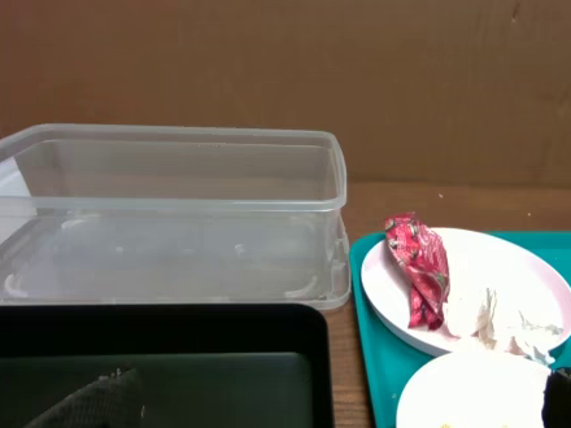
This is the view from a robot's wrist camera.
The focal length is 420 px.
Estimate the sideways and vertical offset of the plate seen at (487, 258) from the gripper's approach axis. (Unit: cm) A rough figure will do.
It's 14 centimeters to the right and 14 centimeters down in the gripper's frame.
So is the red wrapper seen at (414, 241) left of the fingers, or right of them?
The answer is right.
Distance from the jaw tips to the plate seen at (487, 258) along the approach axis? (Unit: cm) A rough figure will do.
30 centimeters ahead.
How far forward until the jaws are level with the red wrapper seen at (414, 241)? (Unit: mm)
Around 289 millimeters to go.
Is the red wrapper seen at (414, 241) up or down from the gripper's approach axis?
You'd move down.
